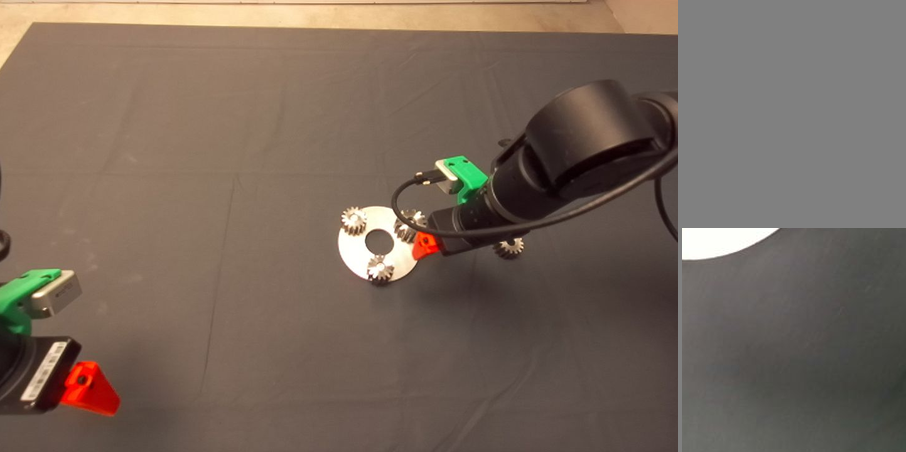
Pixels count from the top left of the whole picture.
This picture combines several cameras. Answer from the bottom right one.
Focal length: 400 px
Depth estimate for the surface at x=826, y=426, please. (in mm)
About 221 mm.

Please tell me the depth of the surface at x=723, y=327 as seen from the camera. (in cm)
About 19.8 cm.

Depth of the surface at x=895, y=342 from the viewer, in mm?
About 201 mm.

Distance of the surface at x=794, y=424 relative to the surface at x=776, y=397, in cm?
About 1.9 cm.

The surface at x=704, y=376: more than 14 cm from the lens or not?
Yes.

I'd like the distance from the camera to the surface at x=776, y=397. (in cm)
About 21.4 cm.

